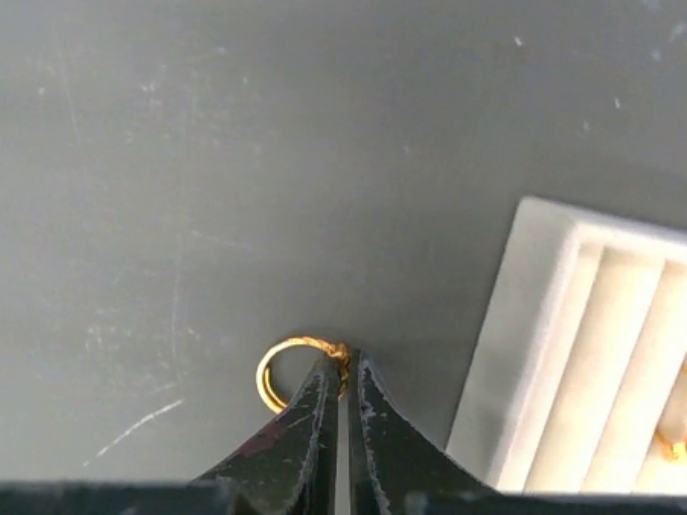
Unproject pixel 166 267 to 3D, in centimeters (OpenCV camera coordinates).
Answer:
(-4.2, 0.2, 14.3)

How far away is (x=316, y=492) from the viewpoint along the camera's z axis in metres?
0.070

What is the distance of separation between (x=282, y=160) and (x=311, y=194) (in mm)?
10

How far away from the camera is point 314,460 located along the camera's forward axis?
0.280 feet

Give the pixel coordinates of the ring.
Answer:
[296, 345]

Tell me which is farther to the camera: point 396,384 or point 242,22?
point 396,384

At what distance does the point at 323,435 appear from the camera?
0.096m

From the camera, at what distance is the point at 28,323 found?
143 mm

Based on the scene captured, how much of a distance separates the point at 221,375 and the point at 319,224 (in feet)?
0.150

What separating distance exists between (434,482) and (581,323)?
7.9cm

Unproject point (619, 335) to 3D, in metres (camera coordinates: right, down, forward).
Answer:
(0.066, 0.019, 0.141)

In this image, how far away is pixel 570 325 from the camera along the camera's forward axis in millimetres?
139

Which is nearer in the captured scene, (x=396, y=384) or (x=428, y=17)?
(x=428, y=17)

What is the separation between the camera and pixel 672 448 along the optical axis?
0.475 feet

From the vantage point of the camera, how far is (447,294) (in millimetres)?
149

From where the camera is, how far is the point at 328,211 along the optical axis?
142 millimetres
